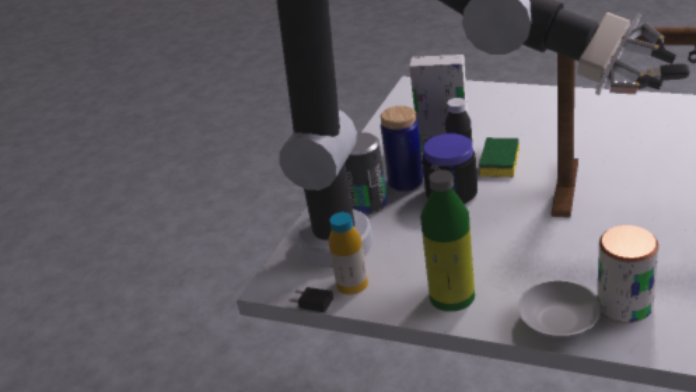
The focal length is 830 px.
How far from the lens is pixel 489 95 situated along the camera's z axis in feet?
5.33

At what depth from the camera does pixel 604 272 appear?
103.5 centimetres

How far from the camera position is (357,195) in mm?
1323

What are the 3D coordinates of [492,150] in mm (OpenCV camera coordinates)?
(249, -79, 1408)

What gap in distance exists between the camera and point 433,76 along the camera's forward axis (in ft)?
4.57

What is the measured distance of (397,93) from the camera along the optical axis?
5.542 feet

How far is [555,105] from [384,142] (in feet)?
1.34

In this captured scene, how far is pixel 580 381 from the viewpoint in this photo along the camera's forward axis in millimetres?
2150

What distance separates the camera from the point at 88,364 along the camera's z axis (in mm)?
2497

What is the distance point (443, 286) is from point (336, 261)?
0.16 meters

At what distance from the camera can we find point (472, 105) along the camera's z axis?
160.2 cm

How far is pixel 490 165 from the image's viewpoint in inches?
54.03

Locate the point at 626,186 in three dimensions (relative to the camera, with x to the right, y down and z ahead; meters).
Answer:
(0.452, -0.015, 1.307)

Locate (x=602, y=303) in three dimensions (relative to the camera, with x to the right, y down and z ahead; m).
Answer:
(0.335, 0.141, 1.064)
